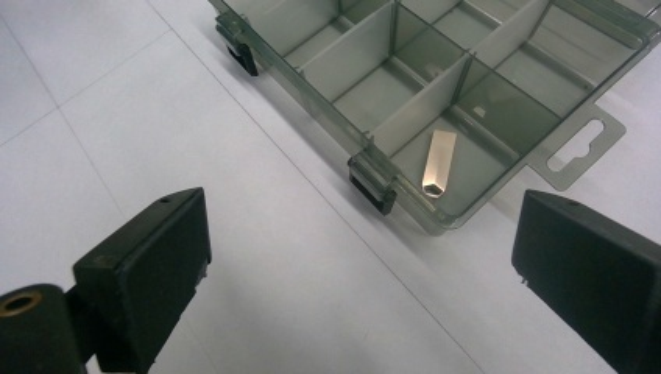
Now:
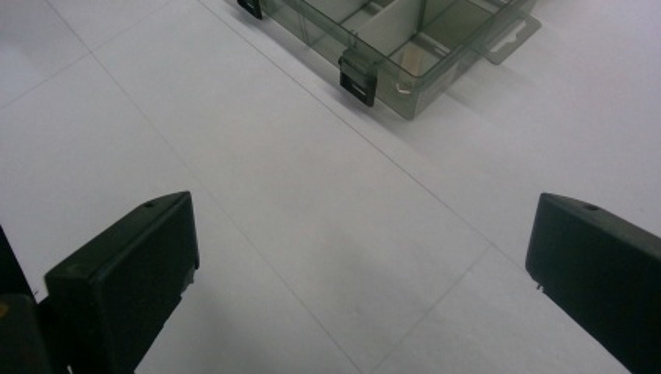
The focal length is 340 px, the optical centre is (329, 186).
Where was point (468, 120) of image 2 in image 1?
[511, 240]
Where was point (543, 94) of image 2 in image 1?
[613, 208]
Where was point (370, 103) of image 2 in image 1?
[385, 212]
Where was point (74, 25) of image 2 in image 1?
[41, 69]
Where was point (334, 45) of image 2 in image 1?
[343, 138]
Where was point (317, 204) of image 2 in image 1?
[312, 346]
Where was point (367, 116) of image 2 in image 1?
[382, 224]
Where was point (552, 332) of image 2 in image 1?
out of view
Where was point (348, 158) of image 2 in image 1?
[354, 282]
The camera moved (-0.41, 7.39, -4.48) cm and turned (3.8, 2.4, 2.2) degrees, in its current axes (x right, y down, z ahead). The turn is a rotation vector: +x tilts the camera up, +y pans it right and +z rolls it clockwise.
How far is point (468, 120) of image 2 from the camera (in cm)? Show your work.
Match in image 1: (511, 240)
Lens distortion: small
With the camera's turn undone = (511, 240) rotated by (-3.8, -2.4, -2.2) degrees = (497, 255)
Disparity in y = 255 - 120 = 135 px
Pixels from centre = 255 - 186 = 69 px
Depth = (focal length * move down - pixels from centre * move ahead) / disparity = (340 * 7.39 - 69 * (-4.48)) / 135 = (2512.6 - (-309.12)) / 135 = 2821.72 / 135 = 20.9 cm
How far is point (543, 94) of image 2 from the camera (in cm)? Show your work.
Match in image 1: (613, 208)
Lens distortion: small
With the camera's turn undone = (613, 208) rotated by (-3.8, -2.4, -2.2) degrees = (592, 219)
Disparity in y = 219 - 94 = 125 px
Pixels from centre = 219 - 186 = 33 px
Depth = (focal length * move down - pixels from centre * move ahead) / disparity = (340 * 7.39 - 33 * (-4.48)) / 125 = (2512.6 - (-147.84)) / 125 = 2660.44 / 125 = 21.3 cm
